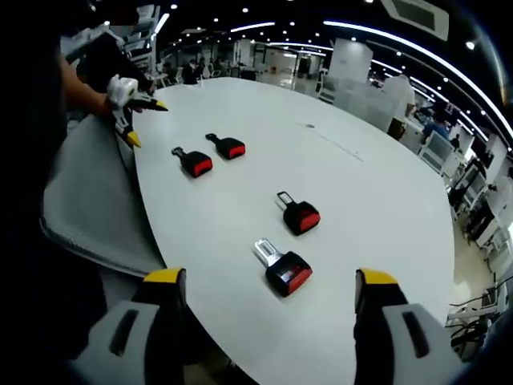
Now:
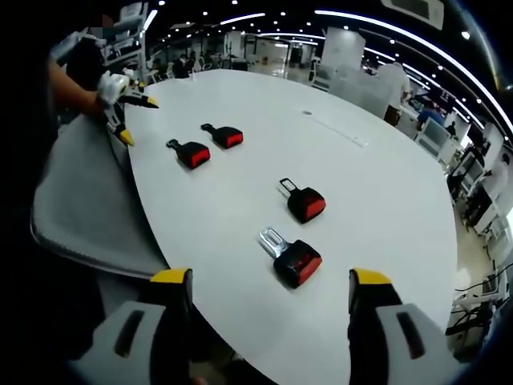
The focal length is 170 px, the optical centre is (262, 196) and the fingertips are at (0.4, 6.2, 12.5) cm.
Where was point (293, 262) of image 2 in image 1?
[283, 272]
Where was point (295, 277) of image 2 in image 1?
[284, 287]
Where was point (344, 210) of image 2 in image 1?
[339, 223]
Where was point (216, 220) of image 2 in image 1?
[215, 229]
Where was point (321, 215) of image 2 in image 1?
[316, 228]
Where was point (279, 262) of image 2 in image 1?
[270, 271]
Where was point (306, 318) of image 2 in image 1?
[296, 327]
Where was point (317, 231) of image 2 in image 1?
[311, 243]
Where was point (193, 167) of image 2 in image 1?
[196, 176]
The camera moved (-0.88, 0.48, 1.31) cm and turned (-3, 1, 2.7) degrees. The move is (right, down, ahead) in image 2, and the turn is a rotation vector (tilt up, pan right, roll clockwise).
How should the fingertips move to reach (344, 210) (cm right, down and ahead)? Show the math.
In image 1: (339, 223)
Lens distortion: small
Without the rotation = (339, 223) rotated by (3, -1, -2.7) degrees = (336, 210)
Disparity in x = 336 - 344 = -8 px, too small to triangulate
Estimated depth: about 28.4 cm
Right of the camera: about 15.0 cm
Down from the camera: about 2.5 cm
Offset = (right, down, depth) - fingertips = (15.0, 2.5, 28.4) - (0.4, 6.2, 12.5) = (14.6, -3.7, 15.9) cm
If I closed now, would that point be between the fingertips? no
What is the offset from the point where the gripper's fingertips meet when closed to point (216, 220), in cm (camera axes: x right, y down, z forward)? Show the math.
In image 1: (215, 229)
Lens distortion: small
Without the rotation = (215, 229) rotated by (3, -1, -2.7) degrees = (214, 222)
Disparity in x = 214 - 216 = -2 px, too small to triangulate
Estimated depth: about 25.1 cm
Right of the camera: about -6.9 cm
Down from the camera: about 3.7 cm
Offset = (right, down, depth) - fingertips = (-6.9, 3.7, 25.1) - (0.4, 6.2, 12.5) = (-7.3, -2.5, 12.6) cm
If I closed now, would that point be between the fingertips? no
